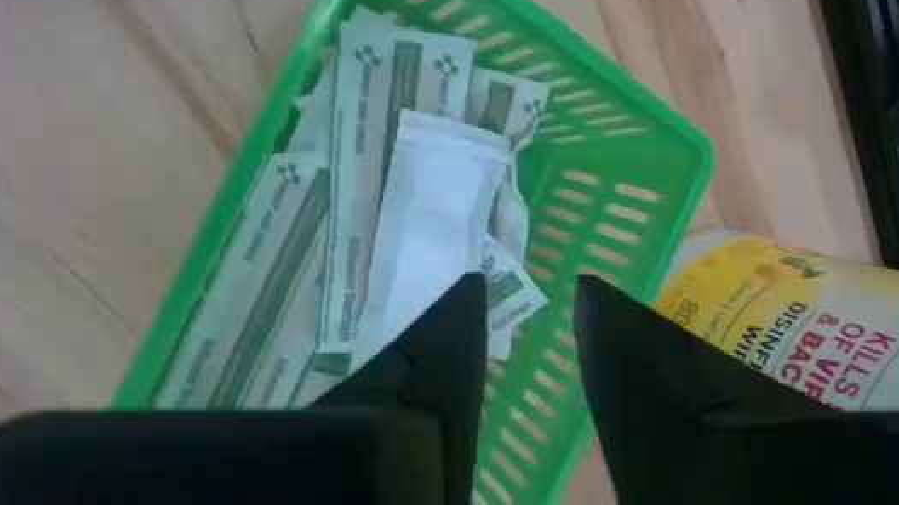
Prompt: Which way must the green bin at (683,148) move to be centred horizontally in the photo, right or left?
Response: left

Prompt: Which direction, right or left, would a robot push the green bin at (683,148) to get it to the white packet at (438,215)?
Response: left

Prompt: Would the fingertips move past the white packet at (438,215) with the gripper advancing 70 millimetres?
Response: yep

